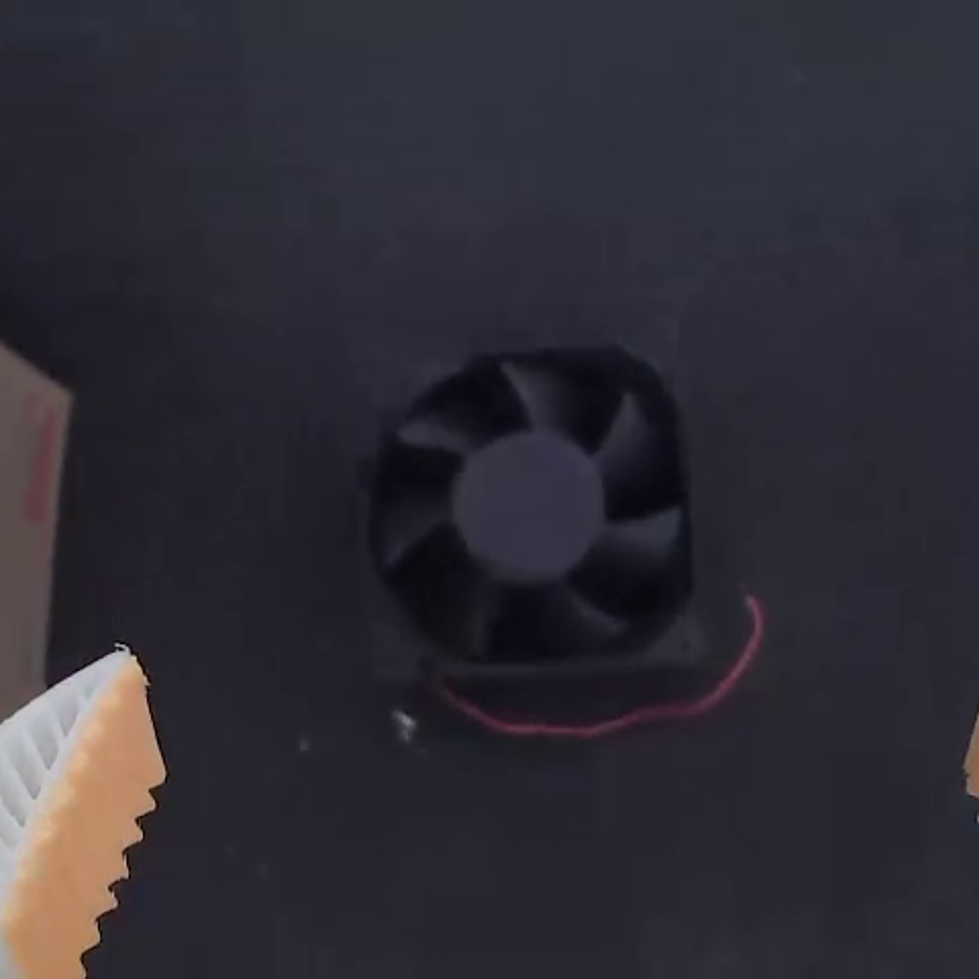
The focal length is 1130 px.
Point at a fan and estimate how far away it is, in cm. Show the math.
Position in the image: (529, 529)
Edge pixels: (373, 516), (684, 498)
Size in pixels = sqrt((684 - 373)^2 + (516 - 498)^2) = 312 px
True size: about 8.8 cm
Distance from the camera = focal length * true size / size in pixels = 1130 * 8.8 / 312 = 31.9 cm
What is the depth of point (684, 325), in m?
0.352
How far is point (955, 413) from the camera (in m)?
0.341
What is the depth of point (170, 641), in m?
0.339
